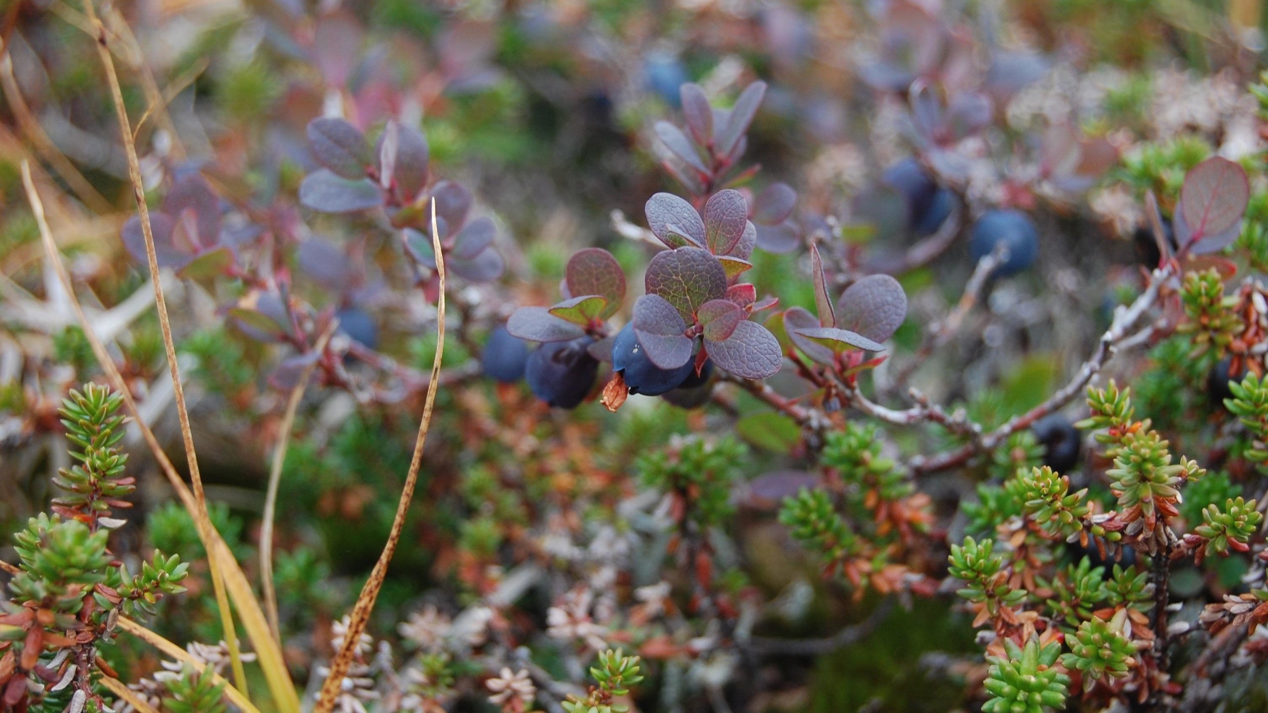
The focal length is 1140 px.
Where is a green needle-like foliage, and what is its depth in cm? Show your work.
Pixel: (94, 457)
Endpoints: (93, 528), (94, 383)
Size in the image = √((94 - 93)² + (528 - 383)²) = 145 px
Real size ≈ 1.5 cm
Depth = focal length · real size / size in the image = 1140 · 1.5 / 145 = 11.8 cm
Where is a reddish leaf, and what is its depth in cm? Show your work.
Pixel: (1212, 204)
Endpoints: (1197, 251), (1226, 159)
Size in the image = √((1226 - 1197)² + (251 - 159)²) = 96 px
Real size ≈ 1.1 cm
Depth = focal length · real size / size in the image = 1140 · 1.1 / 96 = 13.1 cm
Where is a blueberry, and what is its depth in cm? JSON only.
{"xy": [644, 367], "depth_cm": 11.4}
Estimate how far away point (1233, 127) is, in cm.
18.3
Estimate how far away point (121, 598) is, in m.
0.118
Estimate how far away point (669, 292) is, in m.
0.116
